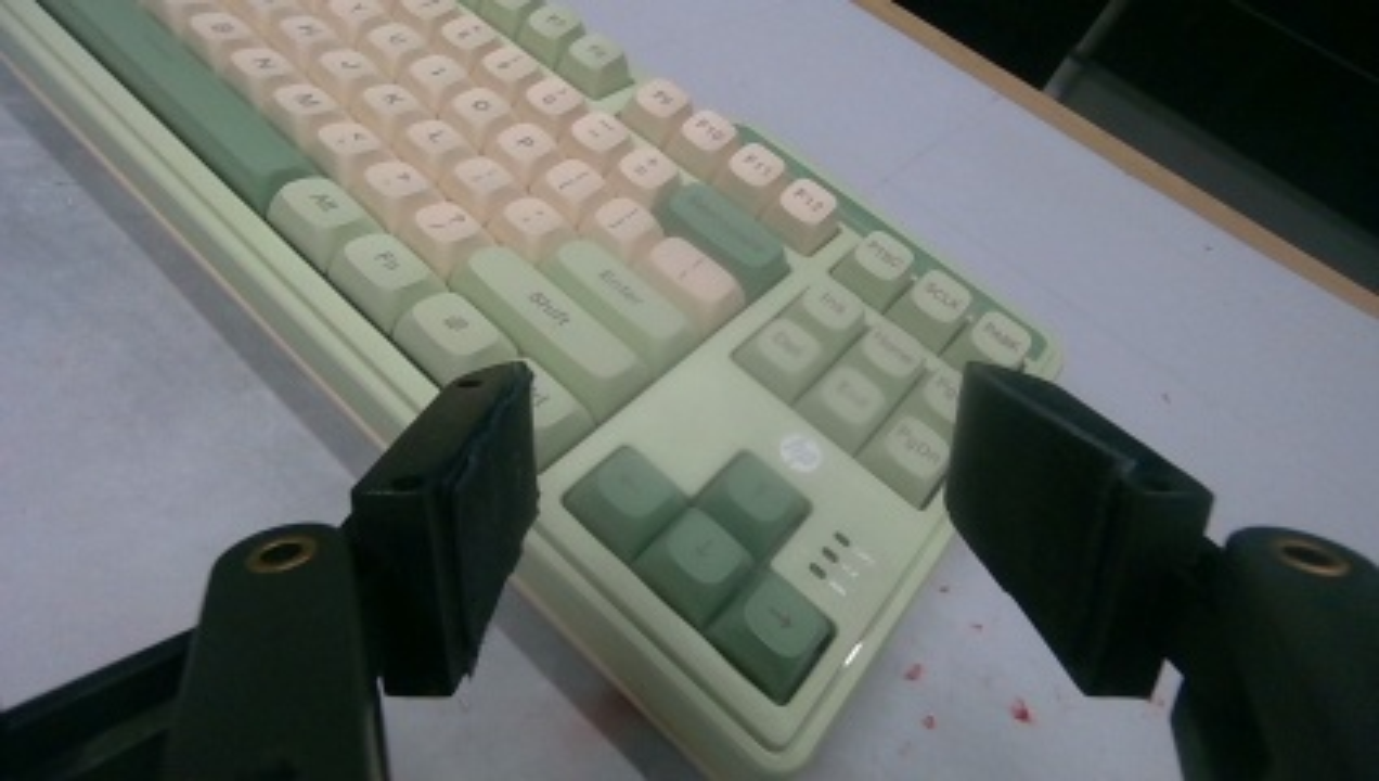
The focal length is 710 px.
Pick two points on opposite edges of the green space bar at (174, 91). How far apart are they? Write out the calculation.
True size ≈ 1.8 cm
Opposite edges: (153, 113), (201, 64)
Size in the image = √((201 - 153)² + (113 - 64)²) = 69 px
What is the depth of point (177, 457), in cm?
14.8
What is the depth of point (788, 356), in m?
0.171
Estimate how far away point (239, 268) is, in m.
0.161
